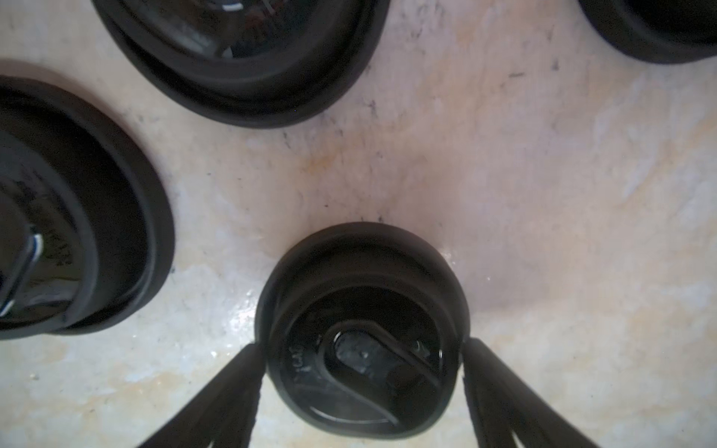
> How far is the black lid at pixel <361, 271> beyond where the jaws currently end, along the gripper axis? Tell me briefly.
0.5 cm.
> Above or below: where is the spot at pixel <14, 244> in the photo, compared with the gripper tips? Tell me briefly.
The spot at pixel <14, 244> appears above the gripper tips in the photo.
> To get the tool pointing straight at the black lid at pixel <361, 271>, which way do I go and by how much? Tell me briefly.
About 0.1 cm to the left and 3.6 cm up.
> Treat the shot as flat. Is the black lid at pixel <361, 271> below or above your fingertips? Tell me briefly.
In the shot, the black lid at pixel <361, 271> is above the fingertips.
